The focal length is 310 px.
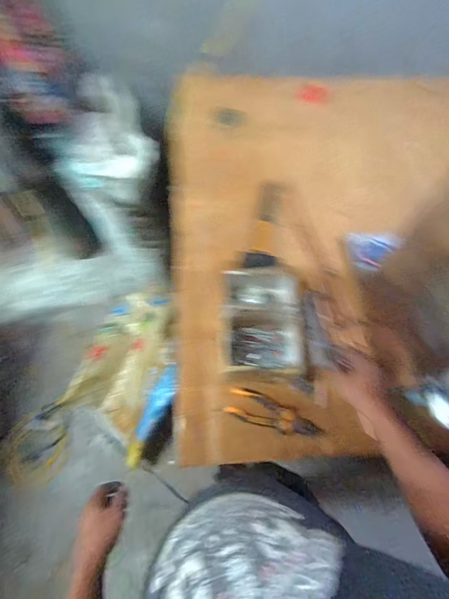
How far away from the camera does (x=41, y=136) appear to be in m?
1.04

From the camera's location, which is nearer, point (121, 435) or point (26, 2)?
point (26, 2)

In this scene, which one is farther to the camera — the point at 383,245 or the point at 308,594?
the point at 383,245

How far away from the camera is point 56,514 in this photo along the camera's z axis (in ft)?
3.91

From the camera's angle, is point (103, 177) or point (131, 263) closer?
point (103, 177)

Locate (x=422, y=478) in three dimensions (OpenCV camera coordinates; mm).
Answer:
(273, 247, 428)

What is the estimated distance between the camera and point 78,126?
105.3 centimetres

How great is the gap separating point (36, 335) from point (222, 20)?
141.5 centimetres

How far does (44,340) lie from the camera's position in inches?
57.17

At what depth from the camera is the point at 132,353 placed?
4.572 feet

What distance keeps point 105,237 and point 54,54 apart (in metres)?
0.67

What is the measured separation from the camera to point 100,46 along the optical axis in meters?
0.96

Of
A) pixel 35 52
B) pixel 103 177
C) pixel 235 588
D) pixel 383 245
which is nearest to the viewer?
pixel 235 588

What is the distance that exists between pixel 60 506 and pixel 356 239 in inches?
56.25

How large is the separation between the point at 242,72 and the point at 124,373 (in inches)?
48.78

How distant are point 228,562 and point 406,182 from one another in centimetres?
95.8

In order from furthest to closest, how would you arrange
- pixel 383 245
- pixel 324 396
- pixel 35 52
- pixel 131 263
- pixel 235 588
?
pixel 131 263 → pixel 35 52 → pixel 383 245 → pixel 324 396 → pixel 235 588

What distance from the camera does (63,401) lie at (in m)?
1.31

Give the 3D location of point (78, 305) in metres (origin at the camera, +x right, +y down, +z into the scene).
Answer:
(-0.711, 0.030, 1.509)

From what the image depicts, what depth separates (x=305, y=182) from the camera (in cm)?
93.5

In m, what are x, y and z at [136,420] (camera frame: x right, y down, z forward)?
(-0.383, 0.528, 1.349)

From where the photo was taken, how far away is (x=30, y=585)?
3.506 feet

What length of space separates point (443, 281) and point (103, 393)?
4.285 ft
